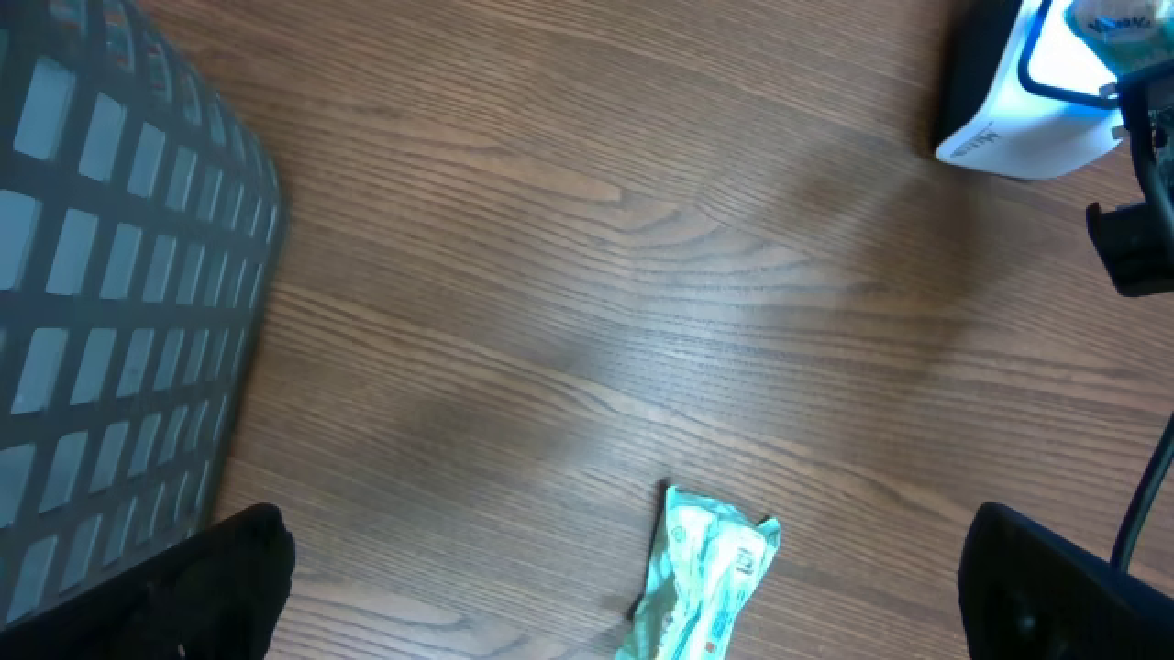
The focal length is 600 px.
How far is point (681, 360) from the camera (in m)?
0.380
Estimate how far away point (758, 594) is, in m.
0.380
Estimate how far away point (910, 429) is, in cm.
39.0
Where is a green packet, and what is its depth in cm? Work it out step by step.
Pixel: (716, 550)
Edges: (647, 573), (744, 603)
Span in pixels = sqrt((744 - 647)^2 + (603 - 573)^2) = 102 px
Real span ≈ 5.9 cm
Depth = focal length * real span / span in pixels = 600 * 5.9 / 102 = 34.7 cm
